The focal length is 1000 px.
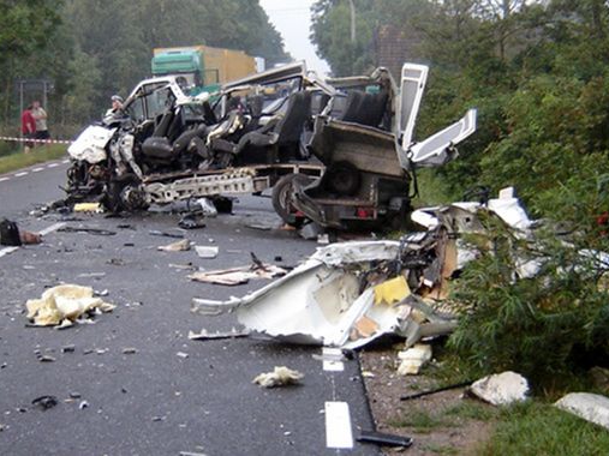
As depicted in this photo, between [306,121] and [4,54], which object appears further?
[4,54]

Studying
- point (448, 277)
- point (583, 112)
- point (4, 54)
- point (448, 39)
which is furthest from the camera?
point (4, 54)

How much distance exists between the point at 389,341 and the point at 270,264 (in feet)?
14.0

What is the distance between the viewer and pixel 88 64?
63022mm

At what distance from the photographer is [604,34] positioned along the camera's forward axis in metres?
18.0

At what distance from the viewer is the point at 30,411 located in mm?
6092

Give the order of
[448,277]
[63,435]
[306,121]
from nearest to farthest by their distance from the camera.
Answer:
[63,435], [448,277], [306,121]

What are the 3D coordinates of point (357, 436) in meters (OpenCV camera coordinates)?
(0.30, 1.17, 5.60)

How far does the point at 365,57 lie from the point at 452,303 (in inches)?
2680

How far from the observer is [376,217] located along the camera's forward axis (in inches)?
546

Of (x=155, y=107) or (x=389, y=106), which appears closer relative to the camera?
(x=389, y=106)

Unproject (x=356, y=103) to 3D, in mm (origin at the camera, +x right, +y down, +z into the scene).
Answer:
(739, -1779, 14317)

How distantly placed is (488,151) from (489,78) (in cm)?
649

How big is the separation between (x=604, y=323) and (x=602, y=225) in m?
0.98

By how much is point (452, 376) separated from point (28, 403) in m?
2.74

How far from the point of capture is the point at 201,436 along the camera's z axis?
5622 millimetres

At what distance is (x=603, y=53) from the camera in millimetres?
16781

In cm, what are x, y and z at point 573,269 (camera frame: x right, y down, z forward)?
(161, 25, 596)

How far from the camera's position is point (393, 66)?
1746 inches

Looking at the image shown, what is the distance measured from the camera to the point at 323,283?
792 centimetres

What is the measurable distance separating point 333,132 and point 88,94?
48.9 m

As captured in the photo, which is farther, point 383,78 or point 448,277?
point 383,78

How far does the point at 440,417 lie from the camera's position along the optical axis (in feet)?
19.3
